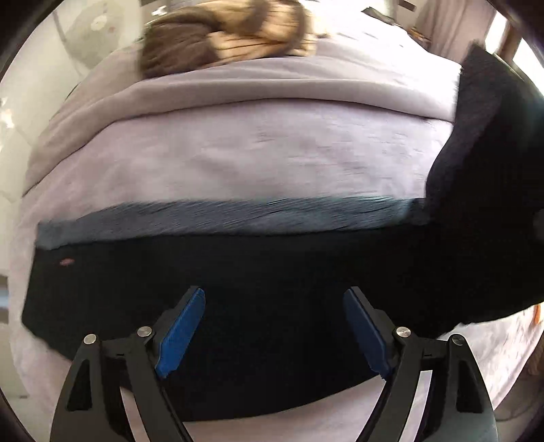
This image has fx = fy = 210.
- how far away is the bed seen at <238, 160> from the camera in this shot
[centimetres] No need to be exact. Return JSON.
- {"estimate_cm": 22}
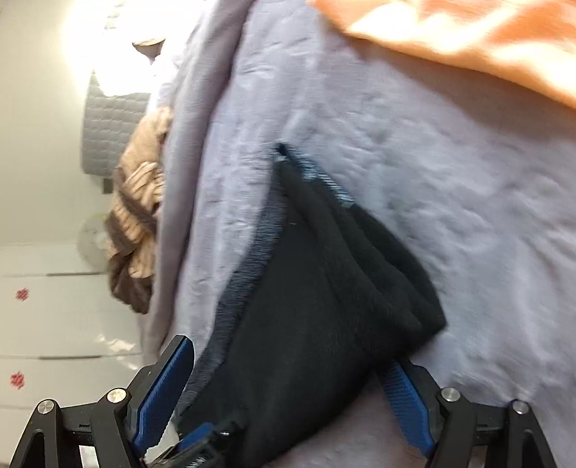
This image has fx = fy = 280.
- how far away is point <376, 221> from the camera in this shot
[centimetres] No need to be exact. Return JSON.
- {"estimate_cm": 12}
